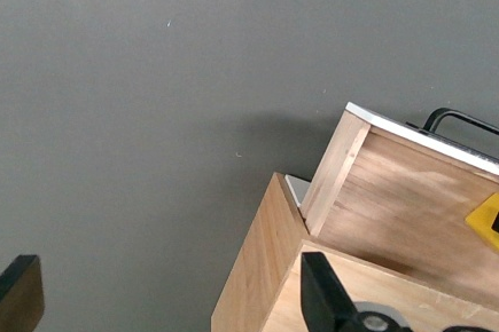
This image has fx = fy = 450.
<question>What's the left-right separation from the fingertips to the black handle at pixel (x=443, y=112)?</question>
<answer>26.0 centimetres right</answer>
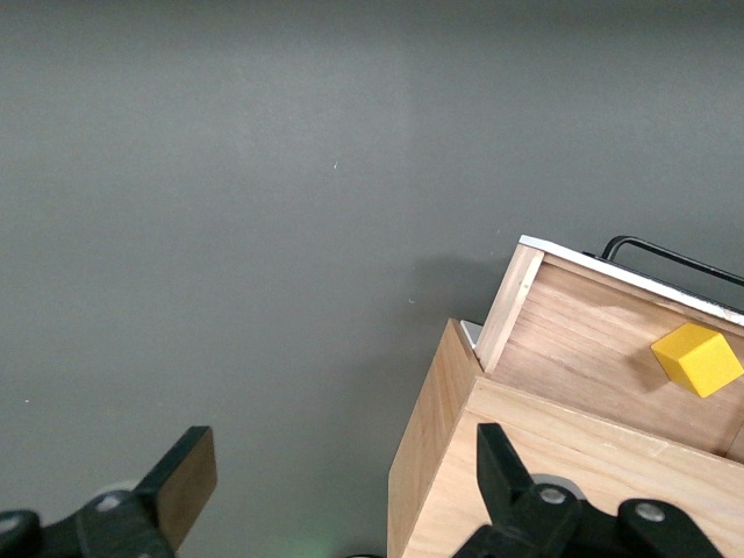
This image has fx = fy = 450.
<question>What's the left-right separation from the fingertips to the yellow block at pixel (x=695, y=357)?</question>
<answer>32.1 centimetres right</answer>
